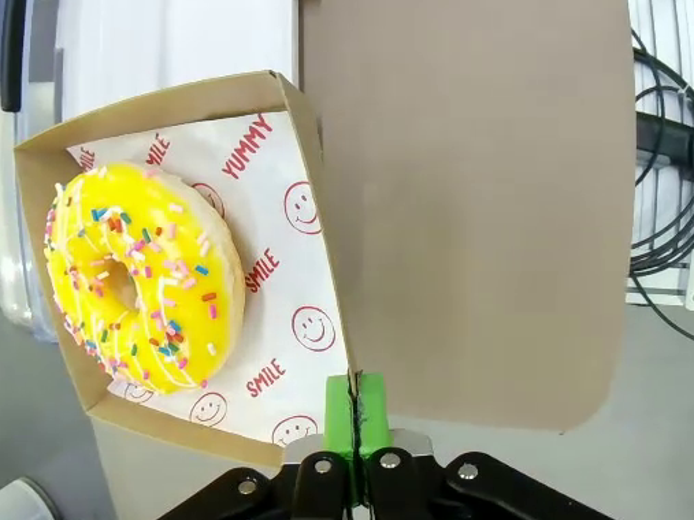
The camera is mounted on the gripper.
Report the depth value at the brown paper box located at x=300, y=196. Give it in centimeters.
Roughly 16.3 cm.

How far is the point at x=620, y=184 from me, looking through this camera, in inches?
Roughly 13.3 in.

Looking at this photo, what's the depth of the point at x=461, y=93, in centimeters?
Roughly 36.1 cm.

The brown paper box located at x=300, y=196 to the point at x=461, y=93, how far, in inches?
Roughly 9.8 in.

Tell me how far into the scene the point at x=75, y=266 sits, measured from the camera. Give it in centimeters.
Roughly 17.0 cm.

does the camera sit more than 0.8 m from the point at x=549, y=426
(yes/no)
No.

